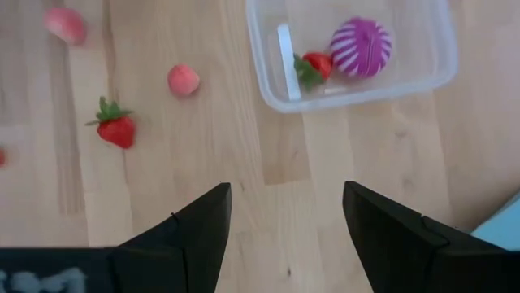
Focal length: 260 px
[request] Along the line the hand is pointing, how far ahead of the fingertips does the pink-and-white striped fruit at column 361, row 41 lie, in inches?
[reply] It's 6.2 in.
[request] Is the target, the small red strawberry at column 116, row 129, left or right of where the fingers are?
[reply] Left, no doubt.
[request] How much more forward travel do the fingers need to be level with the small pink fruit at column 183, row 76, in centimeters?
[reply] Around 16.2 cm to go.
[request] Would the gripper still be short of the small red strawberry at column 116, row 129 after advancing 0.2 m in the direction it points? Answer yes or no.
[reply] No.
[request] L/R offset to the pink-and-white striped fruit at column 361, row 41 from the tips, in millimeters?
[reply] That's 79 mm to the right.
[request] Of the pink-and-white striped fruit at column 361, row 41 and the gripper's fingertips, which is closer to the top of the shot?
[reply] The pink-and-white striped fruit at column 361, row 41 is nearer the top of the shot than the gripper's fingertips.
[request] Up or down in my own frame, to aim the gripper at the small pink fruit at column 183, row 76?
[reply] Move up.
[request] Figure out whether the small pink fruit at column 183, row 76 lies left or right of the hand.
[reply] Left.
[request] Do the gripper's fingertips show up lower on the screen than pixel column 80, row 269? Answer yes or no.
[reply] No.
